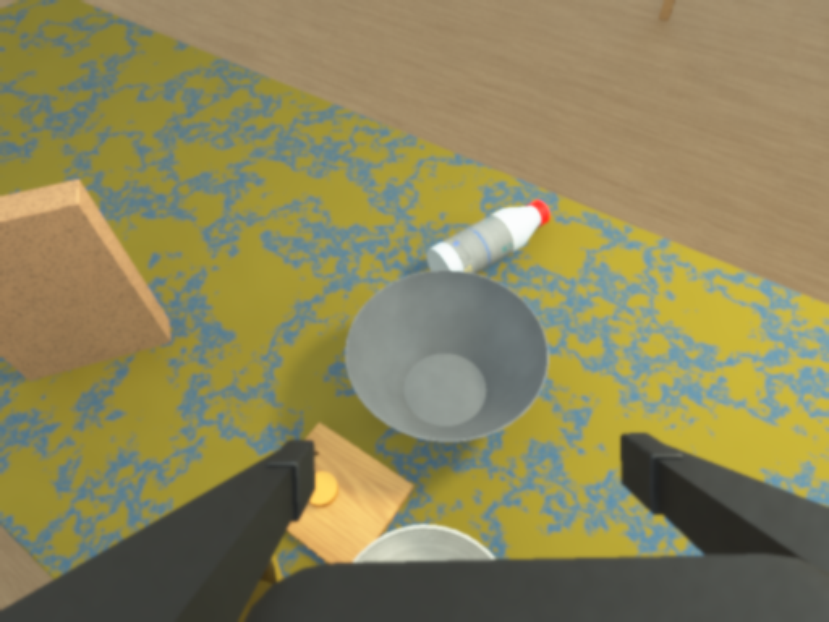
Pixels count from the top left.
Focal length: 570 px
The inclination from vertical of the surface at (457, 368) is 90°.
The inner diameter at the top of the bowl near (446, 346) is 18 centimetres.
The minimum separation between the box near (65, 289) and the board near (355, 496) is 20 centimetres.
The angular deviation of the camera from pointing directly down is 37°.
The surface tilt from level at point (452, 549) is 63°.
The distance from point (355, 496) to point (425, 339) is 17 centimetres.
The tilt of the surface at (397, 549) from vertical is 27°.
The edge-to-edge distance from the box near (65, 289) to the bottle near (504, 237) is 29 centimetres.
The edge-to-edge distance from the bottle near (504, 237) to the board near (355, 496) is 21 centimetres.
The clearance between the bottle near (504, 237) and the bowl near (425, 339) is 5 centimetres.
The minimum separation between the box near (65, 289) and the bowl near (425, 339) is 21 centimetres.
